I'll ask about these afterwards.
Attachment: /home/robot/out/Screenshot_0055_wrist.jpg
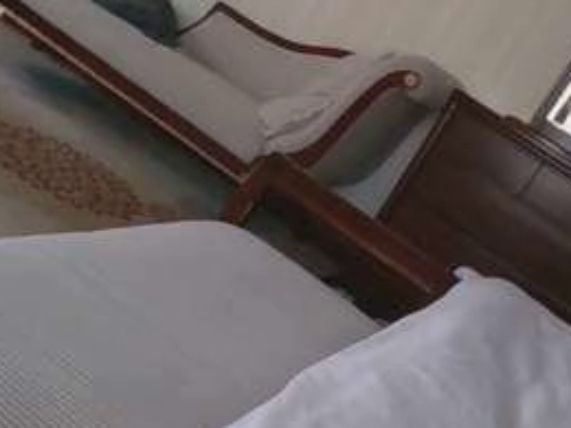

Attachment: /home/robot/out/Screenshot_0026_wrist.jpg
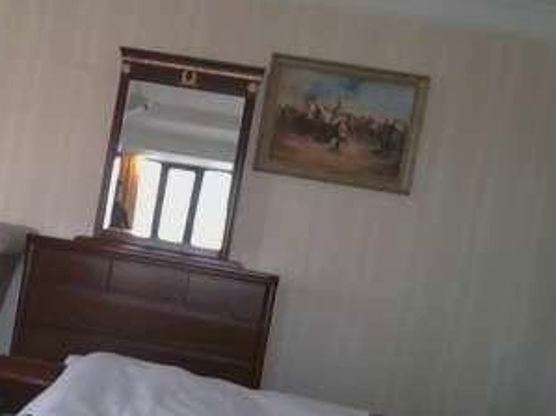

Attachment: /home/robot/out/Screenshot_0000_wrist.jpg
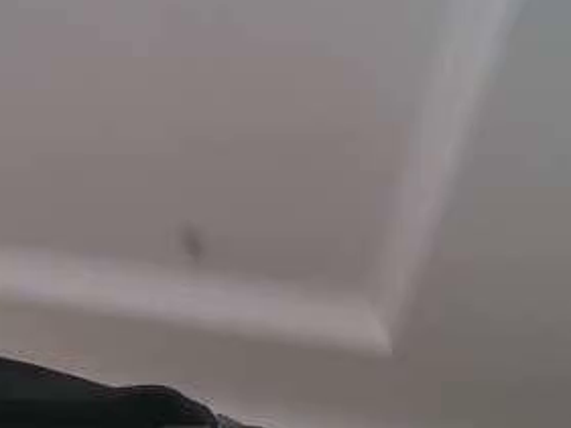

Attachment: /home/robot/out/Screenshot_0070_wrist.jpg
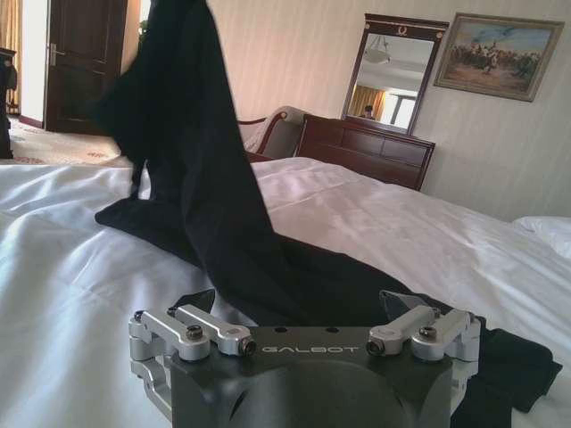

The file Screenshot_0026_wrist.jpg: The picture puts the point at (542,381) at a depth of 385 cm.
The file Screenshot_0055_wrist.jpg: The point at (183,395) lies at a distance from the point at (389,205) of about 231 cm.
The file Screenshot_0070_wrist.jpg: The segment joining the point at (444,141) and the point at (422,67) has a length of 69 cm.
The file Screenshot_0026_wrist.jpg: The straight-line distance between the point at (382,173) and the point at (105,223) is 142 cm.
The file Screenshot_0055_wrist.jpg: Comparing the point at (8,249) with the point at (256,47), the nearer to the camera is the point at (8,249).
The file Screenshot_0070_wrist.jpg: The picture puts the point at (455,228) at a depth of 92 cm.
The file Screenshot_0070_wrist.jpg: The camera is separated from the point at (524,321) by 47 cm.
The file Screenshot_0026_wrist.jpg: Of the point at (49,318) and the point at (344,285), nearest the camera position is the point at (49,318).
